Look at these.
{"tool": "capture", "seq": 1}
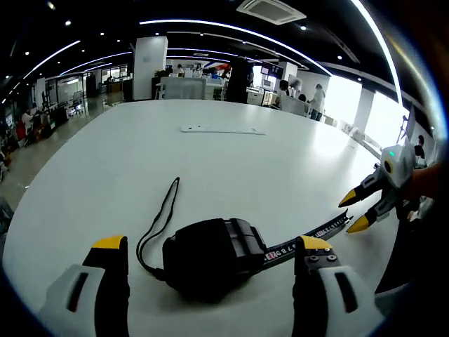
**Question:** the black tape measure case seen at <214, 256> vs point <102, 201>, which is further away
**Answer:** Point <102, 201>.

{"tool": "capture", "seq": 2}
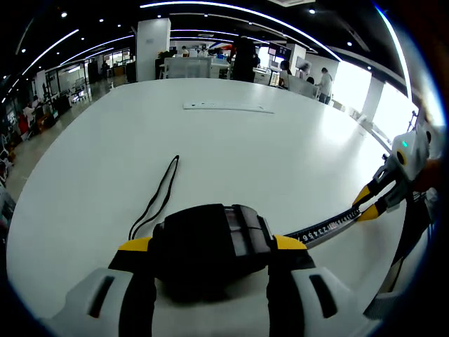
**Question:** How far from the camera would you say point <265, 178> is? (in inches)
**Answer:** ~8.6 in.

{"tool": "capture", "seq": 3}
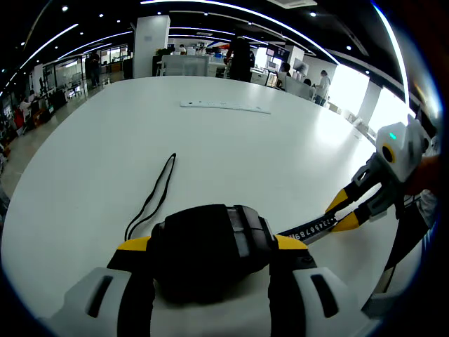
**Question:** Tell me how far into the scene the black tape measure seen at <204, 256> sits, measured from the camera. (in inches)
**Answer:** ~2.5 in.

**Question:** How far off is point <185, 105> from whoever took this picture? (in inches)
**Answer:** ~15.0 in.

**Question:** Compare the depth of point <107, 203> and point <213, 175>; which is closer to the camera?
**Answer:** Point <107, 203>.

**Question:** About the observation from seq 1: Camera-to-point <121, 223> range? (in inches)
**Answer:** ~6.4 in.

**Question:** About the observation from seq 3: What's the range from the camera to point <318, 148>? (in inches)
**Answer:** ~13.7 in.

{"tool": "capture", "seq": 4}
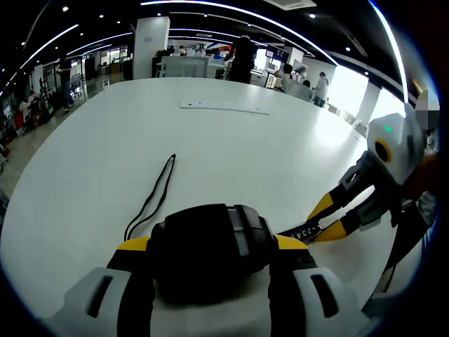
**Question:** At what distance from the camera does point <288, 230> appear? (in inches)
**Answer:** ~5.9 in.

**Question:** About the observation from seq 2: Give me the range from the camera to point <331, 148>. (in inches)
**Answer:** ~13.6 in.

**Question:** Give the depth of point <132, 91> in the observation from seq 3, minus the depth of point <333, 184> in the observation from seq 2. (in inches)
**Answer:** 10.0 in.

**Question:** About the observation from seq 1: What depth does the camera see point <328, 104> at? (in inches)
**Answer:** ~165.3 in.

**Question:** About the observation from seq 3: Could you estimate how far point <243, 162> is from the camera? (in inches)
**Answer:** ~9.5 in.

